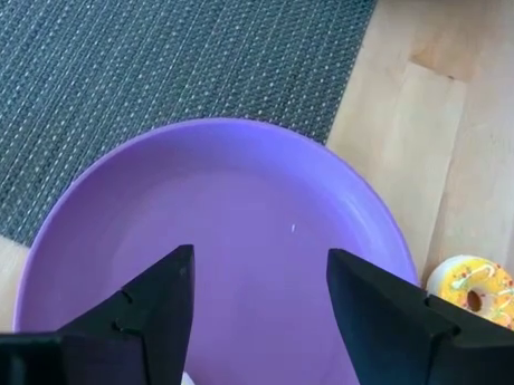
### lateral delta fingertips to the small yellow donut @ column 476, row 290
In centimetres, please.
12.8 cm to the right

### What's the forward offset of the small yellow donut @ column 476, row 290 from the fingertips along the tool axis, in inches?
3.1 in

